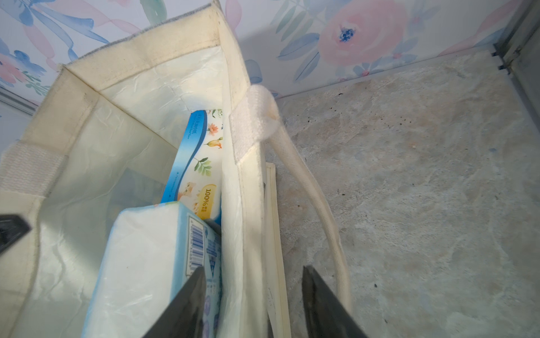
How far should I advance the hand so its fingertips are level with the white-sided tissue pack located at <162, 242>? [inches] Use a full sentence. Along where the gripper points, the separation between its tips and the white-sided tissue pack located at <162, 242> is 1.1 inches.
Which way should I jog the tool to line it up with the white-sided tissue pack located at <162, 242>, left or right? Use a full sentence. To grasp the white-sided tissue pack located at <162, 242>, the jaws have to slide left.
